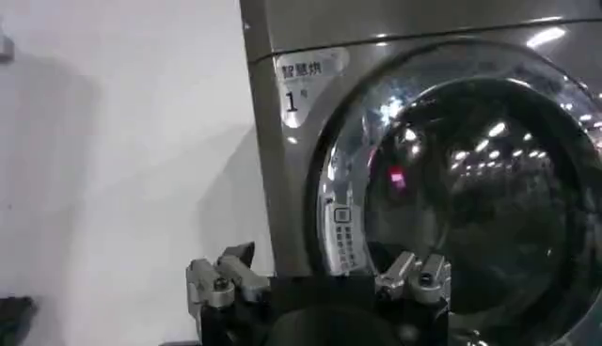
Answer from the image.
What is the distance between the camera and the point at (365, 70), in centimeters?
51.5 centimeters

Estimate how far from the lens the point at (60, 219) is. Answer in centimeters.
109.5 centimeters

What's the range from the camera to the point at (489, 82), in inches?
20.0 inches

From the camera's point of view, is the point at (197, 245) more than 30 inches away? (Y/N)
Y

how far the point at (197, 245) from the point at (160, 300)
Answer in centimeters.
21.8 centimeters

